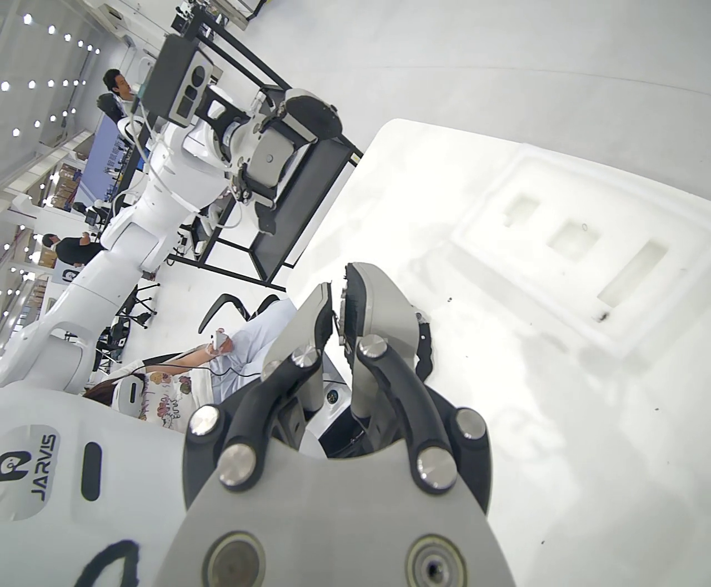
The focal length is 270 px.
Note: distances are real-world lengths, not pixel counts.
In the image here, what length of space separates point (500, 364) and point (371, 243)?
39.0 centimetres

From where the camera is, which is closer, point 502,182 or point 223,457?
point 223,457

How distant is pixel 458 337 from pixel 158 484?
48.9 cm

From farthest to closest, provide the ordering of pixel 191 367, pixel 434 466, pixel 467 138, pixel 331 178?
1. pixel 331 178
2. pixel 191 367
3. pixel 467 138
4. pixel 434 466

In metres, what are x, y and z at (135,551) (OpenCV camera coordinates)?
(-0.215, 0.278, 0.242)

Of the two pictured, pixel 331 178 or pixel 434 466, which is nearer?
pixel 434 466

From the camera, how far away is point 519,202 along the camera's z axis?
0.428 m

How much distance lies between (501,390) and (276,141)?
0.473 meters

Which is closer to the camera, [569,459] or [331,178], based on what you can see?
[569,459]

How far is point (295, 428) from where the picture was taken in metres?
0.083

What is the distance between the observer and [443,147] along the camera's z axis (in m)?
0.597

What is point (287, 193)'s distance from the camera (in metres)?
1.504

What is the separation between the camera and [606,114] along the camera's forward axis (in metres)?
0.935

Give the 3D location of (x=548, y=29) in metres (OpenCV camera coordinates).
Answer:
(1.036, -1.275, 1.172)

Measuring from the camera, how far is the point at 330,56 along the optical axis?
2.699 meters

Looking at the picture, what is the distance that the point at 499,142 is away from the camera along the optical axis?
509mm

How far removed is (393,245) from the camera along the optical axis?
62.2 centimetres

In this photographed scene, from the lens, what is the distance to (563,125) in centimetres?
104.1

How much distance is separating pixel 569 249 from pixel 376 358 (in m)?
0.435

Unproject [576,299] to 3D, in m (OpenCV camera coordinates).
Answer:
(0.321, 0.024, 0.345)

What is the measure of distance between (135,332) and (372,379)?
638.3 cm

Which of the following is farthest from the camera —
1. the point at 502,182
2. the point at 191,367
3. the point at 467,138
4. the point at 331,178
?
the point at 331,178

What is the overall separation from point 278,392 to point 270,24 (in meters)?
6.092
